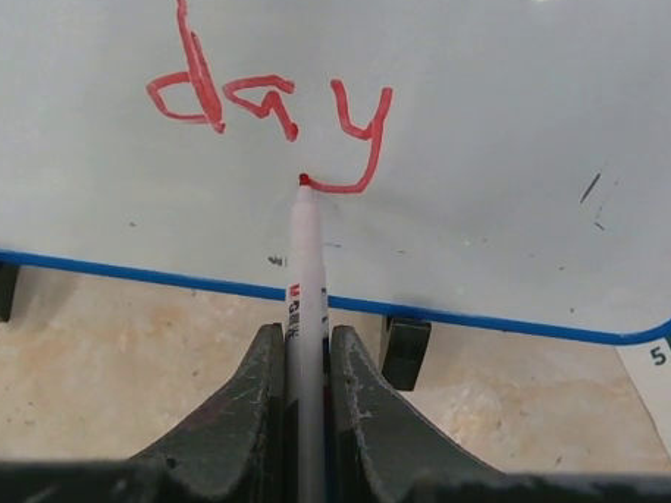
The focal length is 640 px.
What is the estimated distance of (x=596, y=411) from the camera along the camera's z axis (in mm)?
241

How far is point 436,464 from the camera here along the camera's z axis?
0.07 metres

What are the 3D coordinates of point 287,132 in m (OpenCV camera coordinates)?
(-0.013, -0.032, 0.173)

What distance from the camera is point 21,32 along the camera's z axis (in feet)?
0.52

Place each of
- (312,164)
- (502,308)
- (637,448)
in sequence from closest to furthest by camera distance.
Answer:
(312,164) < (502,308) < (637,448)

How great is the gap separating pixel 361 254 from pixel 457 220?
32 mm

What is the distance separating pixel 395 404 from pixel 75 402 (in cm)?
18.1

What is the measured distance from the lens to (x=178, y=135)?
17.7 centimetres

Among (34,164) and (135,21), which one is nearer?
(135,21)

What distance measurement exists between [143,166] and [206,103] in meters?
0.03

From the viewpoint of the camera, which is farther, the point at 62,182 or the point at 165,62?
the point at 62,182

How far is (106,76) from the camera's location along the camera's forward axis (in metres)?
0.17

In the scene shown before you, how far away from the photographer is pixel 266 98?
6.55 inches

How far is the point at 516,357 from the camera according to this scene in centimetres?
24.2

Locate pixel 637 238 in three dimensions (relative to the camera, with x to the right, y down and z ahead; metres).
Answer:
(0.089, -0.004, 0.187)

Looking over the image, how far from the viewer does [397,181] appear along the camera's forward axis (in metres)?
0.18

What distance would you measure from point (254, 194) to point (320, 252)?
3.8cm
